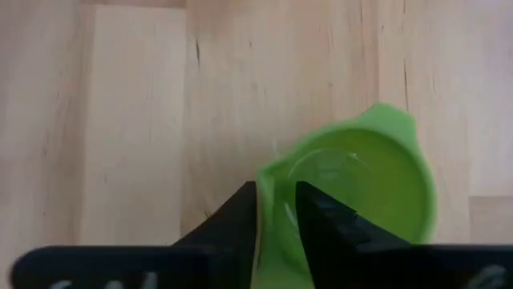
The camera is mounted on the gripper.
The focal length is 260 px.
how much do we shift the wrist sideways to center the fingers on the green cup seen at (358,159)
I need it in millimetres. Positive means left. -37
